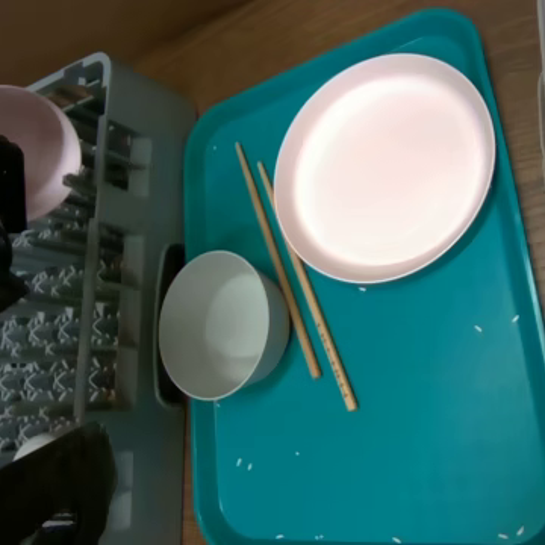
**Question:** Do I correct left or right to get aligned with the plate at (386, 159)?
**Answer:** Right

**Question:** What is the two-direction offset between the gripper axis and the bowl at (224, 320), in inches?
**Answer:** Left by 4.5 inches, down by 6.2 inches

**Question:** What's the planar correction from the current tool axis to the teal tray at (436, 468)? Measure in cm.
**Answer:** Right by 6.1 centimetres, down by 19.5 centimetres

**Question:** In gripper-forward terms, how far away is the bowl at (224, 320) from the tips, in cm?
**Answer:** 31.8 centimetres

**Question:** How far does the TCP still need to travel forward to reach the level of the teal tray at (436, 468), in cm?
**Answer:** 18.1 centimetres

